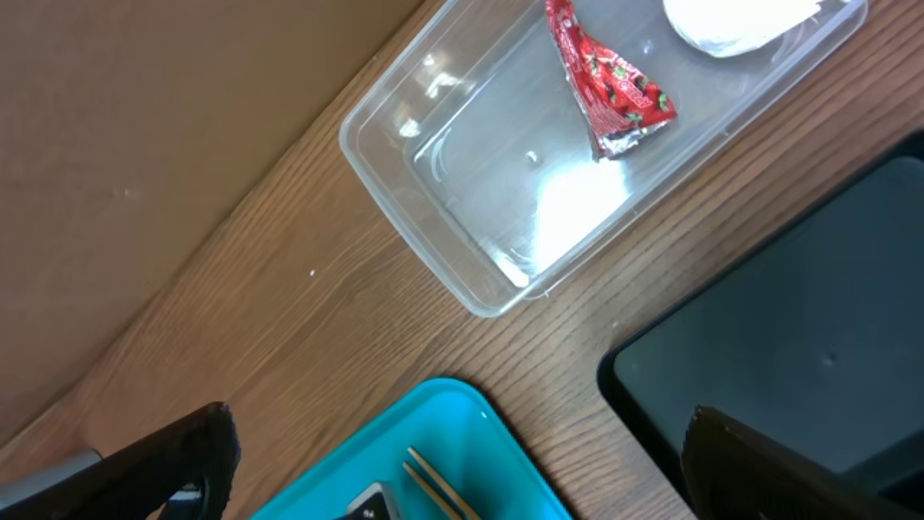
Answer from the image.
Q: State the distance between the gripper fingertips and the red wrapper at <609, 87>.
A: 0.340 m
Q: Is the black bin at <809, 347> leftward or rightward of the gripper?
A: Right
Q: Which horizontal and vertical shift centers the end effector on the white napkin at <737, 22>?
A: Right by 0.193 m / up by 0.087 m
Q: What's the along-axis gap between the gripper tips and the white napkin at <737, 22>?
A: 0.294 m
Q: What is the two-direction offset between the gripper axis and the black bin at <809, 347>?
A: Right by 0.254 m / down by 0.127 m
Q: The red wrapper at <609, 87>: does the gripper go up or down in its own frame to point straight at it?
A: Up
